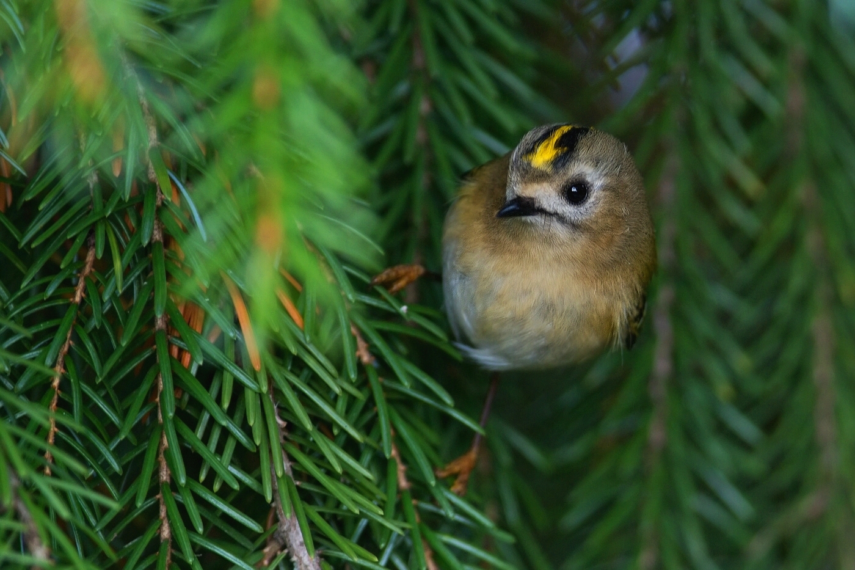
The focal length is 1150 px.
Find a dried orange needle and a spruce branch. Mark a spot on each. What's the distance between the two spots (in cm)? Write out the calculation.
Dried orange needle: pixel (243, 322), depth ≈ 16.5 cm
Spruce branch: pixel (65, 349), depth ≈ 15.7 cm
Gap in the image plane ≈ 2.3 cm
Depth gap = 16.5 − 15.7 = 0.8 cm
Distance = √(gap in the image plane² + depth gap²) = √(2.3² + 0.8²) = 2.4 cm
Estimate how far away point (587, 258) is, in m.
0.247
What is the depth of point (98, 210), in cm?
16.0
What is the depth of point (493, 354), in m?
0.247
